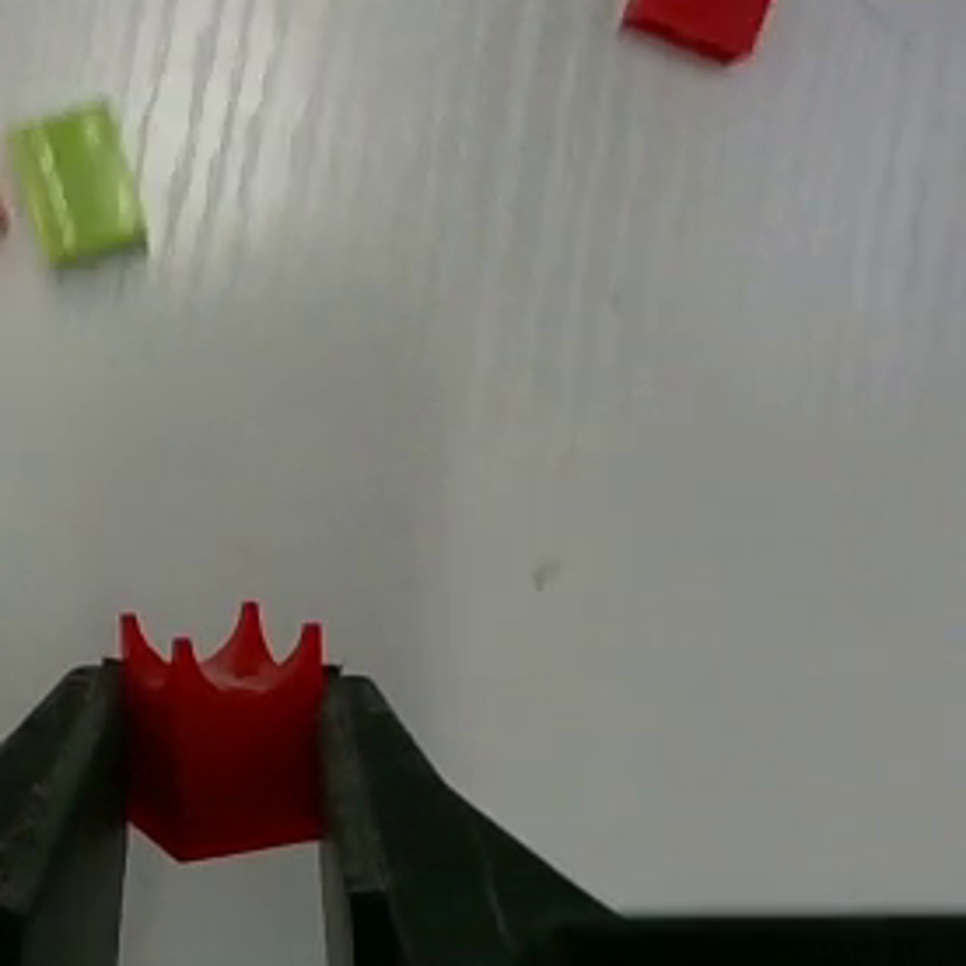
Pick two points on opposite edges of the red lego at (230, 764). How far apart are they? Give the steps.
True size ≈ 2.1 cm
Edges: (224, 650), (235, 853)
Size in pixels = sqrt((235 - 224)^2 + (853 - 650)^2) = 203 px
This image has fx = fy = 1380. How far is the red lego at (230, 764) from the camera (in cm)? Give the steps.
Depth = focal length * true size / size in pixels = 1380 * 2.1 / 203 = 14.3 cm
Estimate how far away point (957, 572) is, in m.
0.19
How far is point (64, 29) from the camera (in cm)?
17.0
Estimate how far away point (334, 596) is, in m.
0.18
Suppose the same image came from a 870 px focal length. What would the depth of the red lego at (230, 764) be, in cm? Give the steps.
Depth = focal length * true size / size in pixels = 870 * 2.1 / 203 = 9.0 cm
